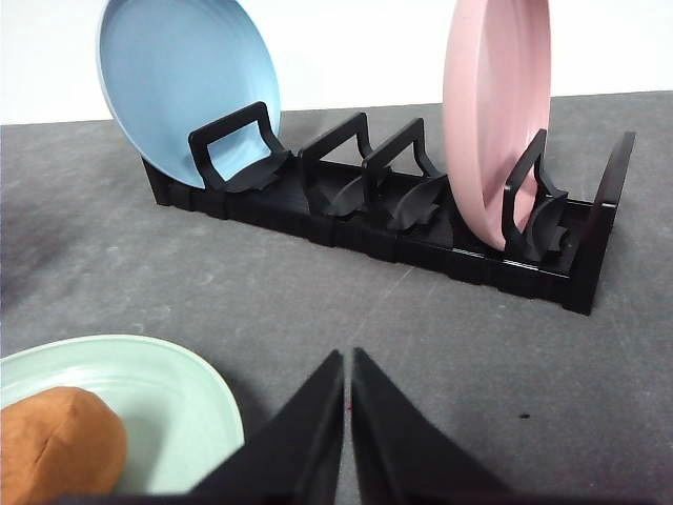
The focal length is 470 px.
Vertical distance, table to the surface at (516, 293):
0 mm
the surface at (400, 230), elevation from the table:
22 mm
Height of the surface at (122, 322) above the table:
0 mm
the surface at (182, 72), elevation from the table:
114 mm
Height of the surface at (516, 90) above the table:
98 mm
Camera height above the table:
211 mm
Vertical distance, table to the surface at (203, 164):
49 mm
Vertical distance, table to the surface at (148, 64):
129 mm
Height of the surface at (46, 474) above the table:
53 mm
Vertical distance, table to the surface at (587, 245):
47 mm
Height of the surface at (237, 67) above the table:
105 mm
